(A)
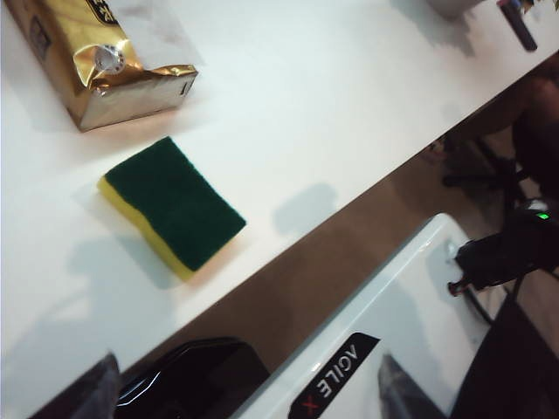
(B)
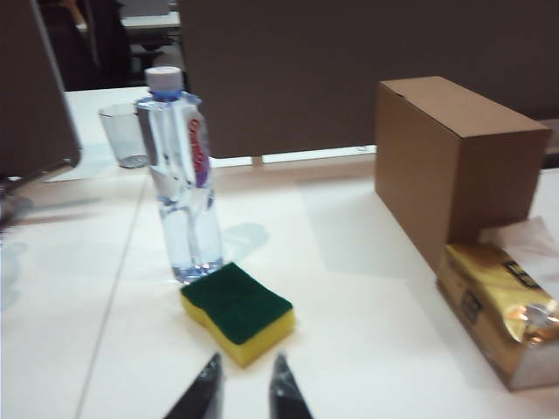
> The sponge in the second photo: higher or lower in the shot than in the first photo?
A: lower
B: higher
A
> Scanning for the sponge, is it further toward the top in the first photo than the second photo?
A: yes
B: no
A
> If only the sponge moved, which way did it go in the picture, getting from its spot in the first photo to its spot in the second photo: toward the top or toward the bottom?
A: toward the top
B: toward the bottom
B
